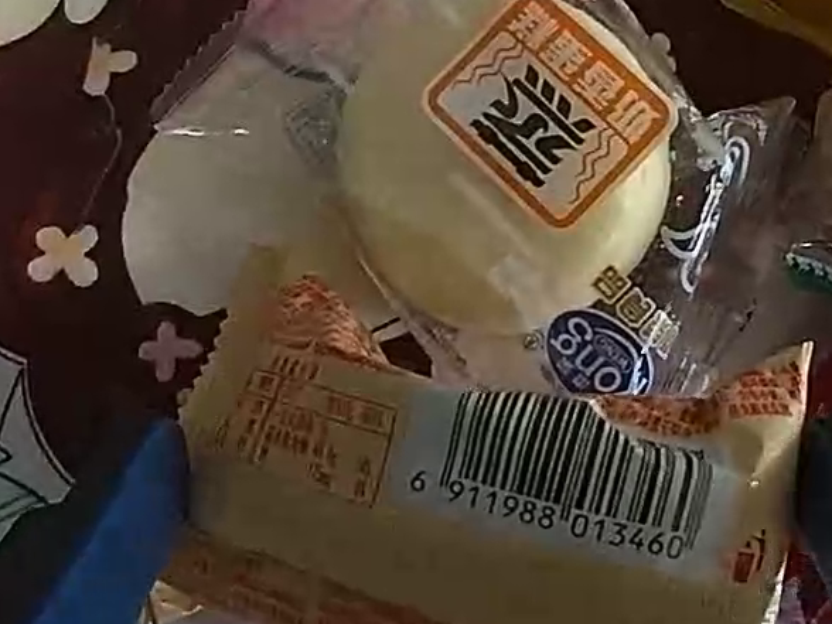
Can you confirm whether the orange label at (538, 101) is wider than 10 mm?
Yes

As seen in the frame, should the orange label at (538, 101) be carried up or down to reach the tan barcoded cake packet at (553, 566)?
Down

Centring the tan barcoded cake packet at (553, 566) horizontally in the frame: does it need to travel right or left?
Left

